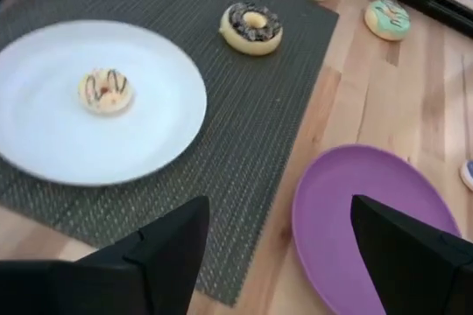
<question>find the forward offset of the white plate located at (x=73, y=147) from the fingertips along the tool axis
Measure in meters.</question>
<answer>0.147 meters</answer>
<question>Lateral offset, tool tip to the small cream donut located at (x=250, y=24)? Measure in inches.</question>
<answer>Left: 0.8 inches</answer>
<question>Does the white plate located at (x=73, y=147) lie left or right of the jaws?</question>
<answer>Left</answer>
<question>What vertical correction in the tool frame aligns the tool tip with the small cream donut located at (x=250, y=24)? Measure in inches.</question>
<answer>Up: 3.8 inches</answer>
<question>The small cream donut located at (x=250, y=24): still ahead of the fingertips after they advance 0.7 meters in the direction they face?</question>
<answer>No</answer>
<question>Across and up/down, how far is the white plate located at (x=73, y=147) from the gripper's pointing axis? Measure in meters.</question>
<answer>Left: 0.177 meters, then down: 0.020 meters</answer>
